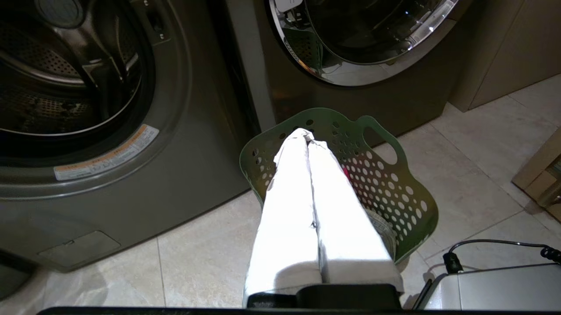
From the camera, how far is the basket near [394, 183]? 581 millimeters
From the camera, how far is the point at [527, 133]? 911 millimeters
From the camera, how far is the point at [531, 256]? 689 millimeters
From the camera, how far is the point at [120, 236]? 779 millimeters
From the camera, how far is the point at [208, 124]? 663 millimeters
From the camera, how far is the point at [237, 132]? 733 millimeters
